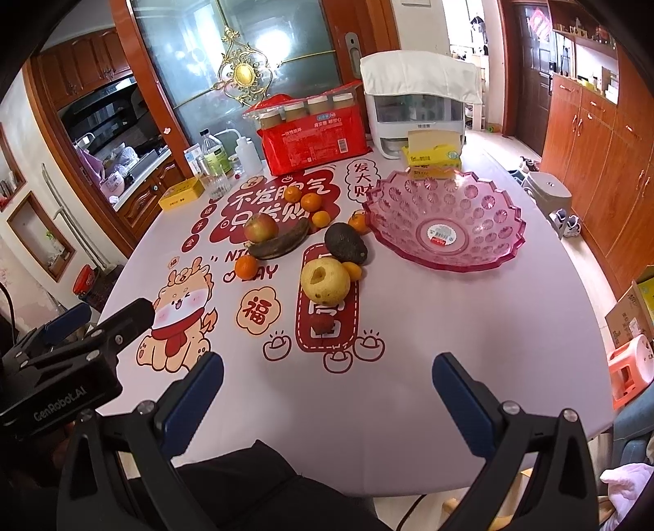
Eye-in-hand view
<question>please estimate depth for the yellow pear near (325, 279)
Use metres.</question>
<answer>0.34 metres.</answer>
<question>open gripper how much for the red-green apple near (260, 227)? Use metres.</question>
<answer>0.07 metres.</answer>
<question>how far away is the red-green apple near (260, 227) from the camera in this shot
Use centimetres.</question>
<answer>45 centimetres.</answer>
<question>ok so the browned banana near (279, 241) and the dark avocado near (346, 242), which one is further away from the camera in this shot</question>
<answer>The browned banana.</answer>
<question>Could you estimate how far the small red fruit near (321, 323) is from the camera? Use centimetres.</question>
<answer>34 centimetres.</answer>
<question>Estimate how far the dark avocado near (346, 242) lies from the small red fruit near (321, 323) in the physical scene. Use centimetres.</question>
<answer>13 centimetres.</answer>
